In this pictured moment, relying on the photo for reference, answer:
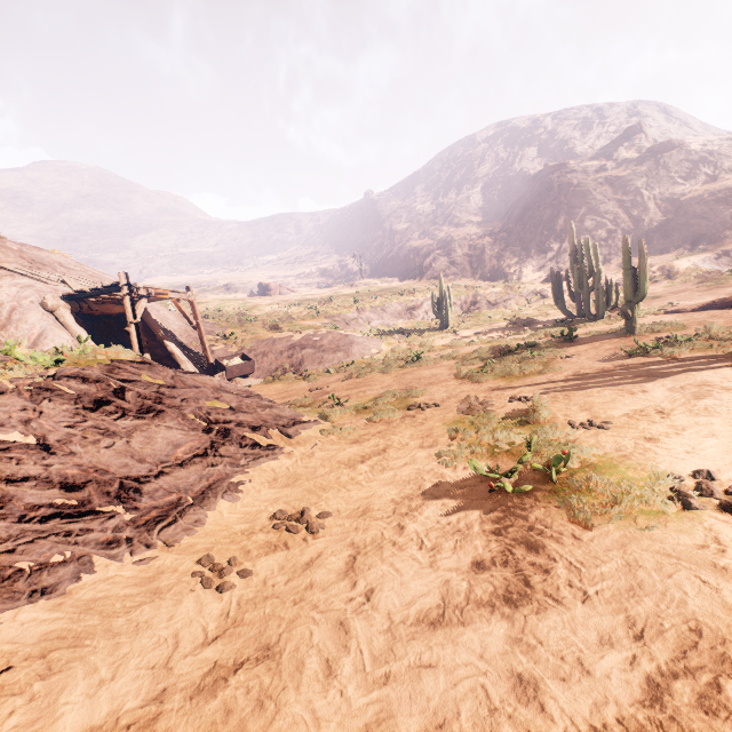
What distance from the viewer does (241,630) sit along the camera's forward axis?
10.3 feet

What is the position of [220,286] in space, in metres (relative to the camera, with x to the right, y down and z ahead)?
(-27.79, -15.15, 69.75)

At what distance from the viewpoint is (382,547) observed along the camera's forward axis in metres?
3.96

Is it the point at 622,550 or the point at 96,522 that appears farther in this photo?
the point at 96,522

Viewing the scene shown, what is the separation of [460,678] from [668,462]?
13.1ft

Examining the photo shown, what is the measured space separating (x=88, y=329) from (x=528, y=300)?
107 ft

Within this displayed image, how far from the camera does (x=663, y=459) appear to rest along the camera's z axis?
15.5ft

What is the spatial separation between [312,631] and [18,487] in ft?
12.5

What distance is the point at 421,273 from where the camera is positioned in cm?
6003

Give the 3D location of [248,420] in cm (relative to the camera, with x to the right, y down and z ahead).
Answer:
(-233, 108, 728)

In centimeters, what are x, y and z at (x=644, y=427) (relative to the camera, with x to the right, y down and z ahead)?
(440, 97, 578)

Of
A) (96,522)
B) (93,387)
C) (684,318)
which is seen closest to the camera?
(96,522)

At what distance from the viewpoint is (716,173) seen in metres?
45.1

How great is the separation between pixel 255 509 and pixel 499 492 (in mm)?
3323

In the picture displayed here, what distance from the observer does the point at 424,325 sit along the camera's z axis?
1273 inches

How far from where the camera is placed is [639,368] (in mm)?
9164

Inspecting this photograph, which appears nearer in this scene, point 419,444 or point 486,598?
point 486,598

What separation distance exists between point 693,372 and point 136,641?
418 inches

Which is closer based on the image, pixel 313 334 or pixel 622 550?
pixel 622 550

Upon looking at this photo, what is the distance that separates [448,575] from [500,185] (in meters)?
87.0

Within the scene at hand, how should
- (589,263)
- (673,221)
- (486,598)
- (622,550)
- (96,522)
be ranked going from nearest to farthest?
(486,598)
(622,550)
(96,522)
(589,263)
(673,221)

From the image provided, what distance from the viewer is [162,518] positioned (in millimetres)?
4629

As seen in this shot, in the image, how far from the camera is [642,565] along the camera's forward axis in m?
3.11
